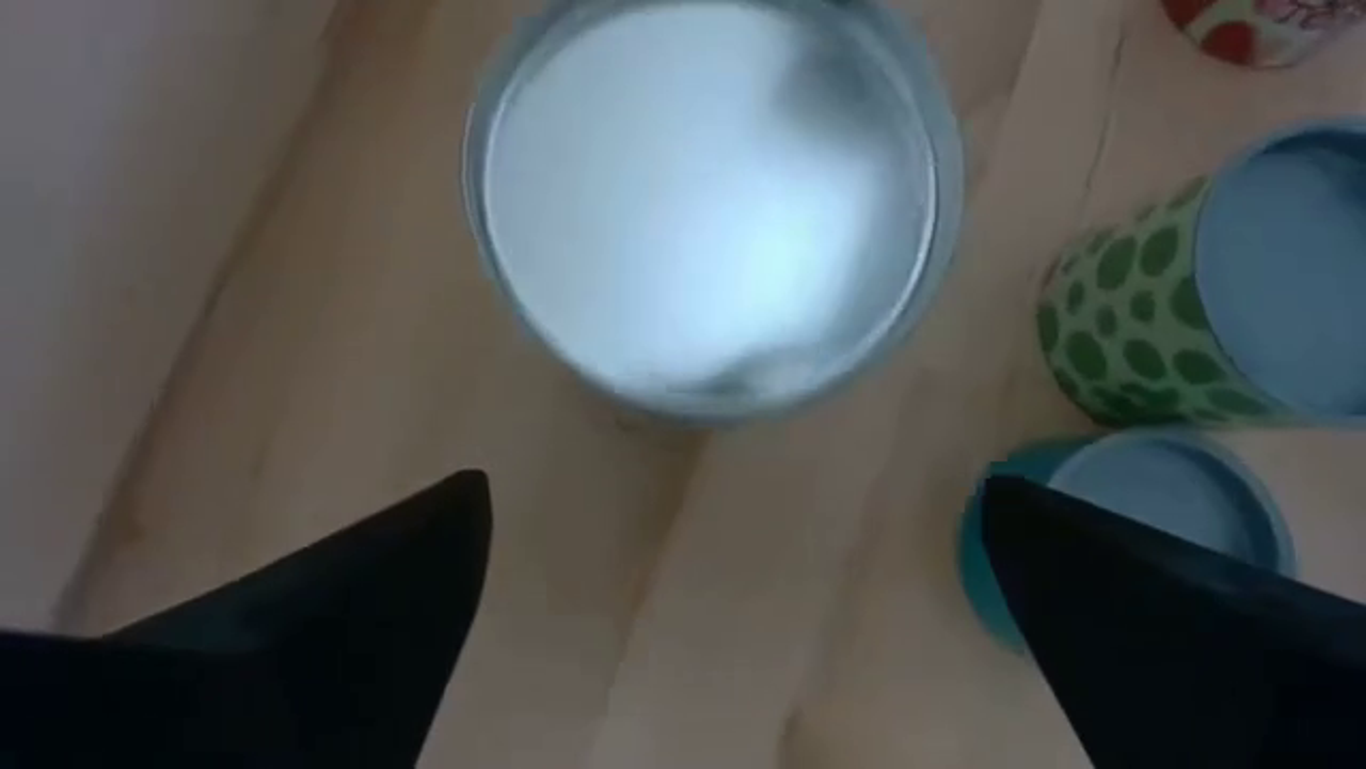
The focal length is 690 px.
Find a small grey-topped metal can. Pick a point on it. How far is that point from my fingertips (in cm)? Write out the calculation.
Where the fingertips would meet: pixel (751, 511), depth ~ 11.0 cm
Small grey-topped metal can: pixel (713, 152), depth ~ 9.5 cm
Ahead = object depth - fingertip depth = 9.5 - 11.0 = -1.5 cm
Right of the fingertips ~ -0.7 cm
Down from the fingertips ~ -5.2 cm
Total distance = sqrt(ahead**2 + right**2 + down**2) = sqrt((-1.5)**2 + (-0.7)**2 + (-5.2)**2) = 5.5 cm
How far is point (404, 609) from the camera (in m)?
0.079
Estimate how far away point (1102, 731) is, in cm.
8.2
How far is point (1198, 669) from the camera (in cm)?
6.9
